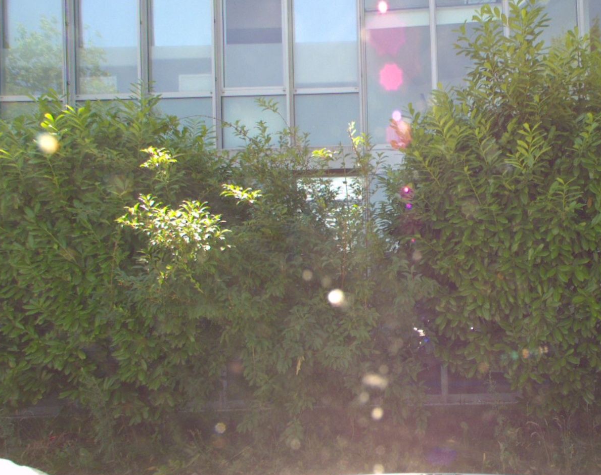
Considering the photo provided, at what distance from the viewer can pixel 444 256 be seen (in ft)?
13.0

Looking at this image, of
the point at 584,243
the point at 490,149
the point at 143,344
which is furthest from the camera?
the point at 143,344

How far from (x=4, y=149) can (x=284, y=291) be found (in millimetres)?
2442

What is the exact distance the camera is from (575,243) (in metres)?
3.32

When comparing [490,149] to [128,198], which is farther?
[128,198]

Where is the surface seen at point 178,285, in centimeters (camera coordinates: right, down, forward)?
(-79, 34, 366)

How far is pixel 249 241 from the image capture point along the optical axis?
152 inches

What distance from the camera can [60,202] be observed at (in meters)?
4.62

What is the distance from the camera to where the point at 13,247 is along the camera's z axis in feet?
15.4

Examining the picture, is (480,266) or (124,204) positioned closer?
(480,266)

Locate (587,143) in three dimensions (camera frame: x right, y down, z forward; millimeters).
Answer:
(2192, -732, 3450)

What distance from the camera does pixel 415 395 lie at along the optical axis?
3741 mm

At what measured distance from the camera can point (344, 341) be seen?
3719mm

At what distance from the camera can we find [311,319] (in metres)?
3.67

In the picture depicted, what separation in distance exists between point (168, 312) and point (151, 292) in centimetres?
54

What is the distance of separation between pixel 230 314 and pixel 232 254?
16.5 inches

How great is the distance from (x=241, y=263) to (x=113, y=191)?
1531mm

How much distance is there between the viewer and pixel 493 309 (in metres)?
3.68

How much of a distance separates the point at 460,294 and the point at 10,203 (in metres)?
3.63

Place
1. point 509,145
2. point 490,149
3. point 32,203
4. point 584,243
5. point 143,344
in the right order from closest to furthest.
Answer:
point 584,243
point 509,145
point 490,149
point 143,344
point 32,203

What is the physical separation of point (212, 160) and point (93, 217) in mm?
1001

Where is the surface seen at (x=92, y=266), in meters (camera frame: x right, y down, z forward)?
(-1.61, 0.25, 4.50)

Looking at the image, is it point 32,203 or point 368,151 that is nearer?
point 368,151
